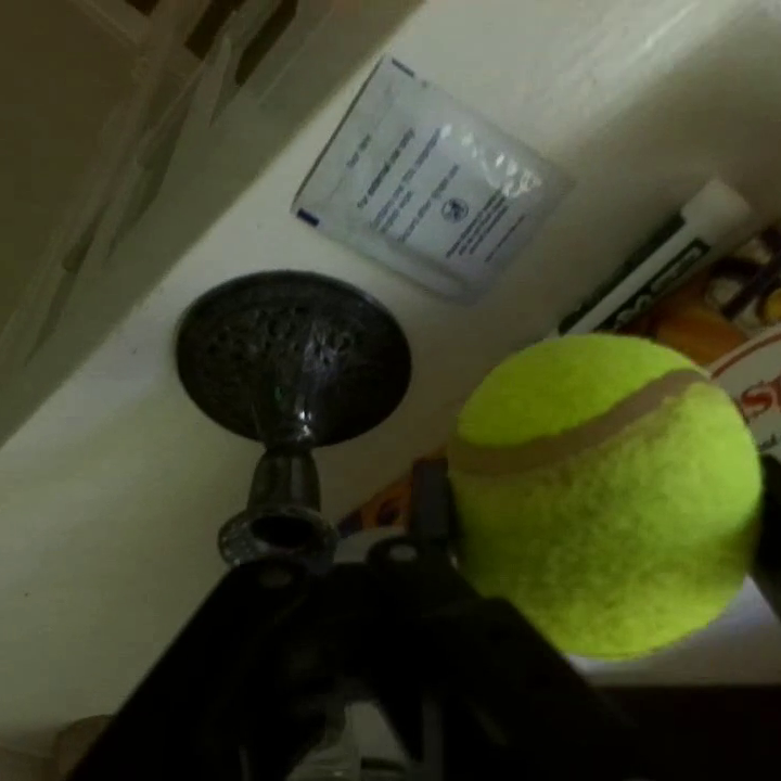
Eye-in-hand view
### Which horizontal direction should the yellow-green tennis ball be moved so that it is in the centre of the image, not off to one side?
Left.

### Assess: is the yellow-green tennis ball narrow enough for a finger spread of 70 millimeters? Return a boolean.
True

